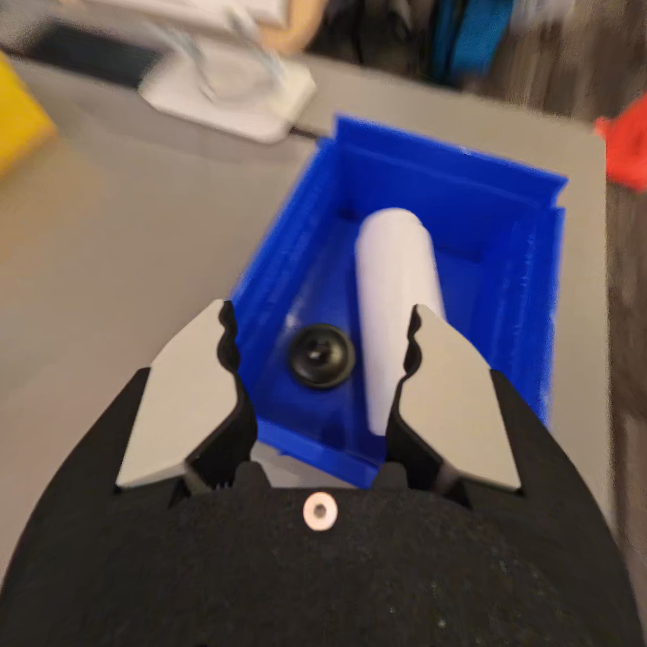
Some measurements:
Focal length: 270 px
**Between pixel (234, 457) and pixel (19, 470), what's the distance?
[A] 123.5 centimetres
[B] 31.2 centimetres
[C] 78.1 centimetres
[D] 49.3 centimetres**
[B]

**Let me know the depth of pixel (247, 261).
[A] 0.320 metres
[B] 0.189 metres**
[A]

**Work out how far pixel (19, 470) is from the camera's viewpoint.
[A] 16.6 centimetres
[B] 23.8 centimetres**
[B]

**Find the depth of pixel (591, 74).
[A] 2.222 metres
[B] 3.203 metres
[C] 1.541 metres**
[C]

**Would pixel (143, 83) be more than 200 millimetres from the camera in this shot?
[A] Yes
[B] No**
[A]

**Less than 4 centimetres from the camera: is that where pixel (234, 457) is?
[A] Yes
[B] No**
[B]

